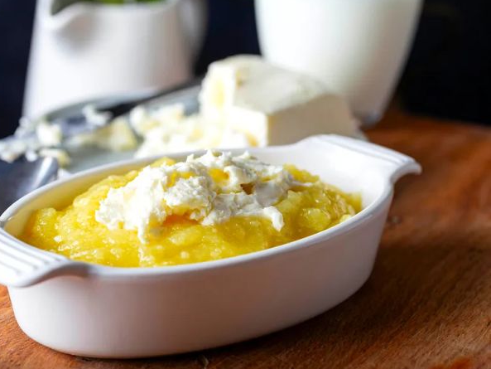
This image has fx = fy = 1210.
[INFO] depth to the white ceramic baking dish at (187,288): 44cm
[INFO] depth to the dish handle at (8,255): 43cm
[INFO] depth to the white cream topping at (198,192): 47cm
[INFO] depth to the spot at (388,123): 79cm
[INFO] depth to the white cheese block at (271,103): 66cm
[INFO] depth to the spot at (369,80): 76cm
